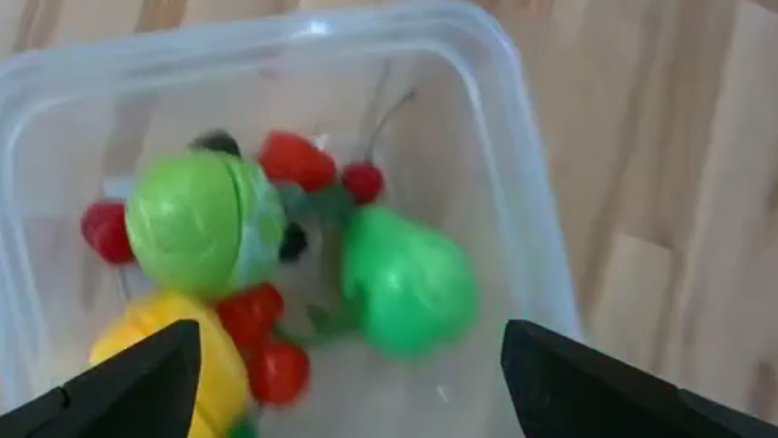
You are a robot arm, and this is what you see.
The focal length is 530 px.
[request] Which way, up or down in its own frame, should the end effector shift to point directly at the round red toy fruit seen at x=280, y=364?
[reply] down
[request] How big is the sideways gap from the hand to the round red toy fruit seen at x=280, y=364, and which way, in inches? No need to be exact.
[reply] left 1 in
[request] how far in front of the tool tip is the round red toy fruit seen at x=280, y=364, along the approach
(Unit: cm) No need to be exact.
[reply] 7 cm
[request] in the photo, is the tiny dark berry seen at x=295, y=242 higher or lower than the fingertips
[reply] higher
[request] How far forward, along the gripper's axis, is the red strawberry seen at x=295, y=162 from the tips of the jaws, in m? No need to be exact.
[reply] 0.10 m
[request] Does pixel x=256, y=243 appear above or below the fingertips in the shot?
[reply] above
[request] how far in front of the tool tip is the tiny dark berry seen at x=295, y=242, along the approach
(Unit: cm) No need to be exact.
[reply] 10 cm
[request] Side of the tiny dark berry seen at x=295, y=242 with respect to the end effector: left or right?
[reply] left
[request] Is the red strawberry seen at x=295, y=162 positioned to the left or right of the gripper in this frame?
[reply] left
